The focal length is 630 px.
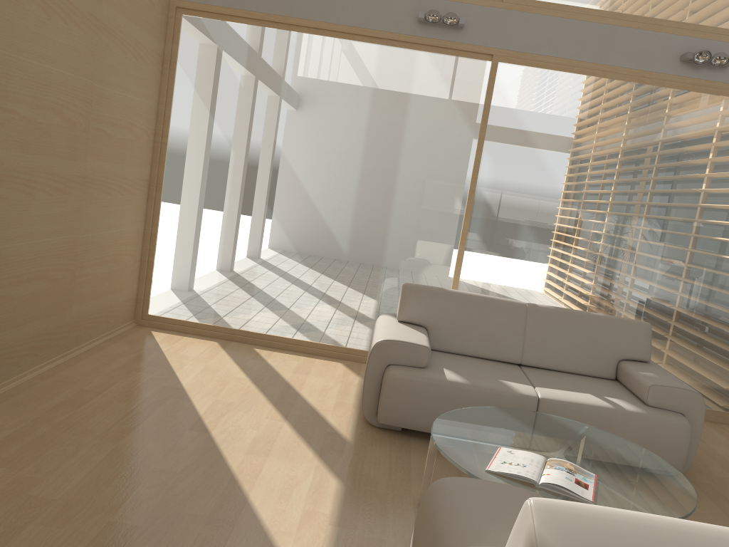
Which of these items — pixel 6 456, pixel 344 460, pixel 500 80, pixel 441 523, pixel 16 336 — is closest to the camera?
pixel 441 523

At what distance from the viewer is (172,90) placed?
17.0ft

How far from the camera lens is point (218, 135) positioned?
522 centimetres

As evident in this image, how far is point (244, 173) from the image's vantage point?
5.24 meters

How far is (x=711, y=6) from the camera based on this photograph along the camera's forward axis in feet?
16.0

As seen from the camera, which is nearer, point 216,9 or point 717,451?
point 717,451

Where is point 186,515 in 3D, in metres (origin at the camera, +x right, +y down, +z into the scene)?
(-0.74, 1.01, 2.64)

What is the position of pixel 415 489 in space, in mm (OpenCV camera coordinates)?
(258, 1095, 3201)

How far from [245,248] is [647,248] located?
3.30 m

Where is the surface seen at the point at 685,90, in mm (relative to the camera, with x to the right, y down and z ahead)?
(2522, -1438, 4954)

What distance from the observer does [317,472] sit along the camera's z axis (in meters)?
3.21

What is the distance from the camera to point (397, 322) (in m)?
4.40

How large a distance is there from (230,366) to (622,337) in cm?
281

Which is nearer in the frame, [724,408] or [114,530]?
[114,530]

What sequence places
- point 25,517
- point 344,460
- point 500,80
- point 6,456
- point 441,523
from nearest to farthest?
point 441,523, point 25,517, point 6,456, point 344,460, point 500,80

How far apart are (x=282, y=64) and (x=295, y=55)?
12cm

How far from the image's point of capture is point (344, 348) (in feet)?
17.7

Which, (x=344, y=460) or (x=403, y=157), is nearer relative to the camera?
(x=344, y=460)

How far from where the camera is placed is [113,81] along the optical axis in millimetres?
4349

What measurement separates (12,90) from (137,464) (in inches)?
79.4

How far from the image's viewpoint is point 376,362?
3893mm

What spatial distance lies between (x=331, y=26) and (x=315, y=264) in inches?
75.5

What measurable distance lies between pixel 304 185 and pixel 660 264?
9.78ft
